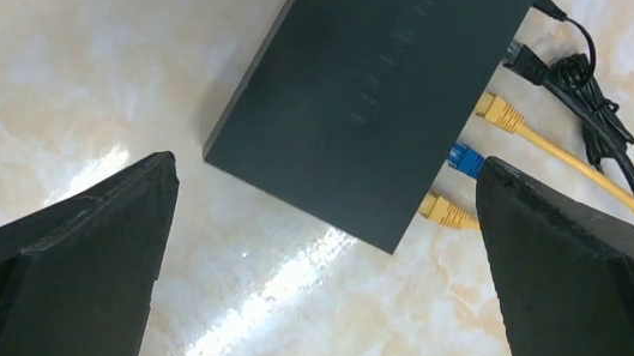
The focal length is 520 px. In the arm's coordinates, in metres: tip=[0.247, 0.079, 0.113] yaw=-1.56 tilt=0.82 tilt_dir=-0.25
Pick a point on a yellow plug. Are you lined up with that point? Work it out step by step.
Yellow plug: at (438, 209)
Spot straight below the gripper: (273, 132)
Gap right in the picture ~ 0.084 m
Gap up in the picture ~ -0.043 m
Picture right, in the arm's axes = (cos(yaw), sin(yaw)) = (cos(-1.56), sin(-1.56)) = (0.011, -1.000)
Picture up, in the arm's axes = (-sin(yaw), cos(yaw)) = (1.000, 0.011)
Move = gap right * picture right + gap up * picture up = 0.084 * (0.011, -1.000) + (-0.043) * (1.000, 0.011) = (-0.042, -0.084) m
Target = tip + move = (0.247, 0.079) + (-0.042, -0.084) = (0.205, -0.005) m
Distance to move = sqrt((-0.042)**2 + (-0.084)**2) = 0.094 m
Lined up (within 0.02 m)? 0.094 >= 0.02, so no
